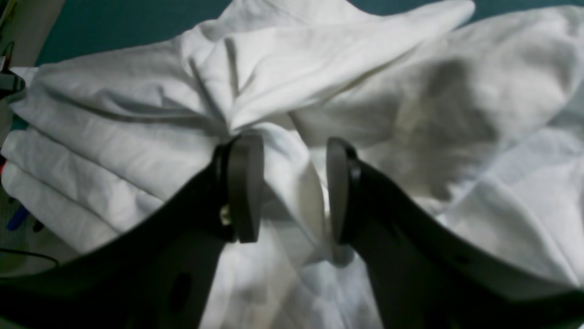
I'd like the distance from the camera to point (355, 175). Answer in centimetres.
That's 8.5 centimeters.
Estimate the distance from the camera to point (108, 27). Answer in centimetres.
About 33.6 centimeters.
Distance of point (443, 243) from the lens, in centimetres?
5.7 centimeters.
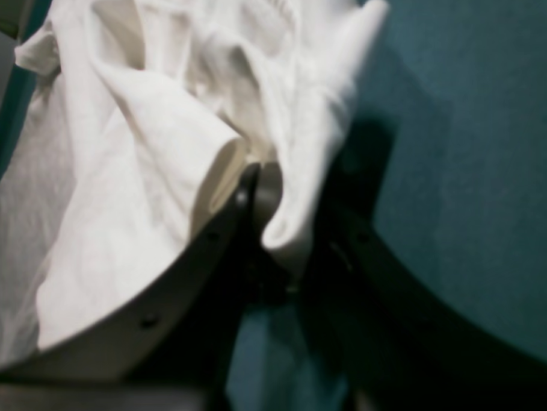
I'd like the distance from the camera to point (186, 266). Answer in centimetres.
That's 7.2 centimeters.
Estimate the distance from the camera to point (504, 270). Answer in centimetres.
About 9.1 centimeters.
Distance of point (521, 156) from the lens, in centimetres?
9.2 centimeters.
